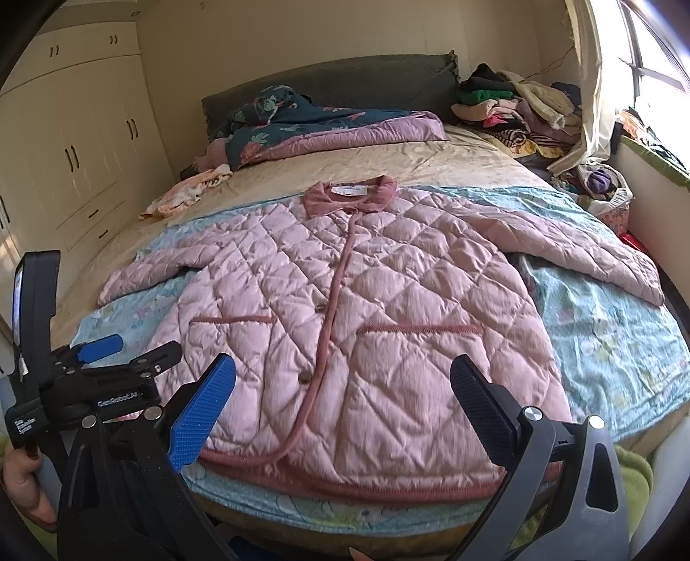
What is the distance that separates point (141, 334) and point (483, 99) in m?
1.98

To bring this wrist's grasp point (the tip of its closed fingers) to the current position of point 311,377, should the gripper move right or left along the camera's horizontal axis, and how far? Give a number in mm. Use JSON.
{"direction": "left", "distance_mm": 33}

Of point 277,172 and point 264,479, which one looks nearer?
point 264,479

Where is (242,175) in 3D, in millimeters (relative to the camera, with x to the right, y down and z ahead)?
(-509, -545, 1192)

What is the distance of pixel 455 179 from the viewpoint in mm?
710

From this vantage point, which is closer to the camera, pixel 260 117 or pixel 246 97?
pixel 260 117

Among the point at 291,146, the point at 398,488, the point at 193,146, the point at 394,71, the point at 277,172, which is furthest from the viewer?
the point at 193,146

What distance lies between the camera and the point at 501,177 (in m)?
0.70

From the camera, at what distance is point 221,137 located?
58.57 inches

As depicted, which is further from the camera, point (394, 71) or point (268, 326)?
point (394, 71)

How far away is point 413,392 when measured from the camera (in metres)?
0.22

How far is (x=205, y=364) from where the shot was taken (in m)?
0.27

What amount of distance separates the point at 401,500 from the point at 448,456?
0.06 metres

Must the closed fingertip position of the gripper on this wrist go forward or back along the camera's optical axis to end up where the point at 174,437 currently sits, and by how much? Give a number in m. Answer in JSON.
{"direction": "back", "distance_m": 0.070}

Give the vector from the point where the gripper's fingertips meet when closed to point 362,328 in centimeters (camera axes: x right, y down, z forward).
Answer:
(2.0, 1.4, 16.2)

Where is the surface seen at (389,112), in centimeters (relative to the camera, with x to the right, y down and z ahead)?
(25.0, -93.0, 121.5)

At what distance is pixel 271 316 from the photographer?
12.96 inches

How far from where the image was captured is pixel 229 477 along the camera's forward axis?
0.21 m

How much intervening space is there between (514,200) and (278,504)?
762mm

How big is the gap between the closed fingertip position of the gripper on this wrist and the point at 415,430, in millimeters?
123

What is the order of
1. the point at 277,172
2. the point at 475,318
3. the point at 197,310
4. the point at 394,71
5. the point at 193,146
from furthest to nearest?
1. the point at 193,146
2. the point at 394,71
3. the point at 277,172
4. the point at 197,310
5. the point at 475,318

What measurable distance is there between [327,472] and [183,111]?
2.94 m

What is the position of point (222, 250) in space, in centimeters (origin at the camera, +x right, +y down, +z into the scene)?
(-24.3, -6.7, 49.2)

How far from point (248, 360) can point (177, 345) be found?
0.370 ft

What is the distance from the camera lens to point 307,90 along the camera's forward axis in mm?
1624

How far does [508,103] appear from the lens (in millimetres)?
1125

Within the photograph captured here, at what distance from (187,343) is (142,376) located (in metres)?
0.20
